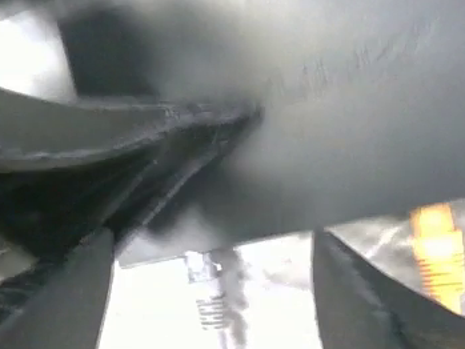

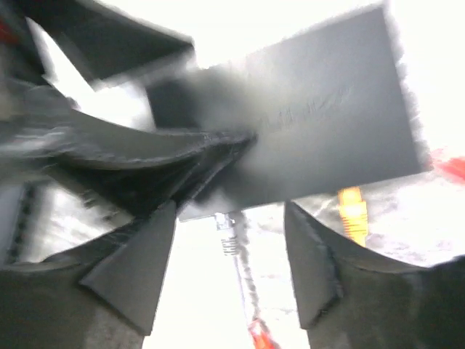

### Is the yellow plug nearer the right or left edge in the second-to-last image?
Right.

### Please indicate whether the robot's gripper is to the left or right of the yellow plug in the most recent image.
Left.

